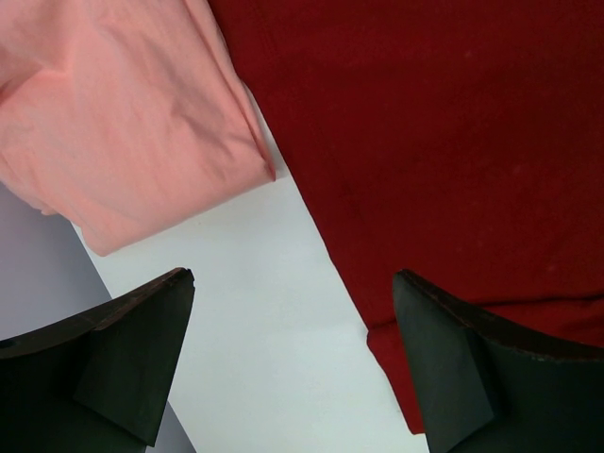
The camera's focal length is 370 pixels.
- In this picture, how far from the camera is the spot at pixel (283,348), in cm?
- 31.2 cm.
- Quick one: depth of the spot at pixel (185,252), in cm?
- 31.7 cm.
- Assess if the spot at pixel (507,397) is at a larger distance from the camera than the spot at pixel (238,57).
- Nope.
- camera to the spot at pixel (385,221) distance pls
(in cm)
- 23.6 cm.
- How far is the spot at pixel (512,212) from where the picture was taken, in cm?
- 20.4 cm.
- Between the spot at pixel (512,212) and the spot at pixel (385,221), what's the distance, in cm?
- 7.2 cm.
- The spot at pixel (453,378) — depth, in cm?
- 8.7 cm.
